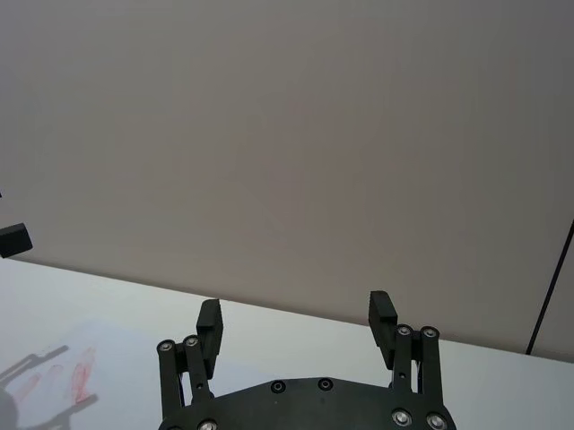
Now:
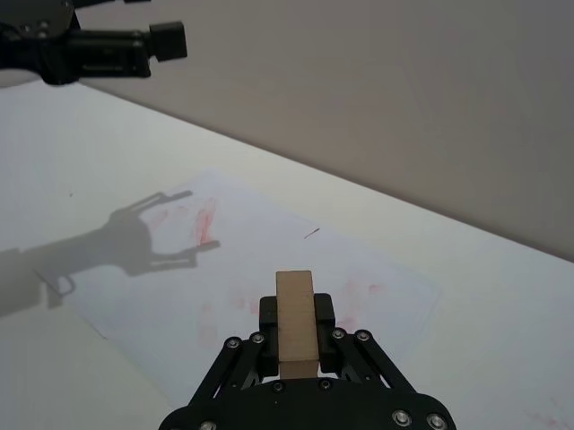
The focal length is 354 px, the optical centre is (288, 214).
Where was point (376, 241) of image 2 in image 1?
[252, 355]
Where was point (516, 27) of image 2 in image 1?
[316, 168]
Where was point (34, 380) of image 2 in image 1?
out of view
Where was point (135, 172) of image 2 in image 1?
[3, 338]
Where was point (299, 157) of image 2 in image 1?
[180, 285]
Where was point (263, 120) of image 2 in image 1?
[141, 258]
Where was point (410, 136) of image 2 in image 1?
[268, 253]
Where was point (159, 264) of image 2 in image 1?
out of view
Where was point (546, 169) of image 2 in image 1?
[373, 262]
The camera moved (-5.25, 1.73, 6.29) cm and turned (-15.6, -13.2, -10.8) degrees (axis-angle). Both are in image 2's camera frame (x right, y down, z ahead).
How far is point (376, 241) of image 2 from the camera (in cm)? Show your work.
Same point in image 1: (252, 355)
Lens distortion: small
Corrected for the turn = (252, 355) rotated by (15.6, 13.2, 10.8) degrees = (318, 251)
Disparity in x = 318 - 376 = -58 px
Pixels from centre = 318 - 288 = 30 px
Depth = (focal length × move right - pixels from centre × move ahead) / disparity = (354 × (-5.25) - 30 × 6.29) / (-58) = (-1858.5 - 188.7) / (-58) = -2047.2 / (-58) = 35.3 cm
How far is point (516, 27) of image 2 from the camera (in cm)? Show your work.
Same point in image 1: (316, 168)
Lens distortion: small
Corrected for the turn = (316, 168) rotated by (15.6, 13.2, 10.8) degrees = (426, 74)
Disparity in x = 426 - 516 = -90 px
Pixels from centre = 426 - 288 = 138 px
Depth = (focal length × move right - pixels from centre × move ahead) / disparity = (354 × (-5.25) - 138 × 6.29) / (-90) = (-1858.5 - 868.02) / (-90) = -2726.52 / (-90) = 30.3 cm
